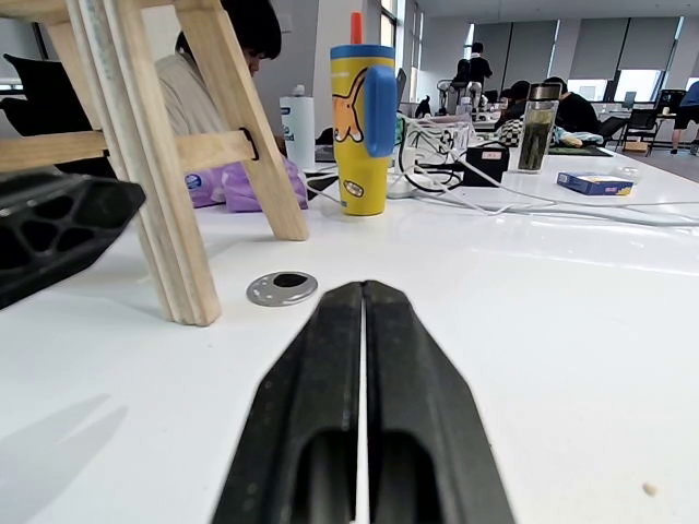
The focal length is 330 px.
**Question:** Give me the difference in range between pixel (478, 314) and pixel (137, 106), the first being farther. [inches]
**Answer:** about 2.1 inches

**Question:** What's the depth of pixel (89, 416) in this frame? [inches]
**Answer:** about 6.4 inches

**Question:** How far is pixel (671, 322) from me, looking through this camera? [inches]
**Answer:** about 9.0 inches

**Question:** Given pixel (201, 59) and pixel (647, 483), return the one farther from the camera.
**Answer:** pixel (201, 59)

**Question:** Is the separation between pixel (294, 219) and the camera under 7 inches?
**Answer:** no

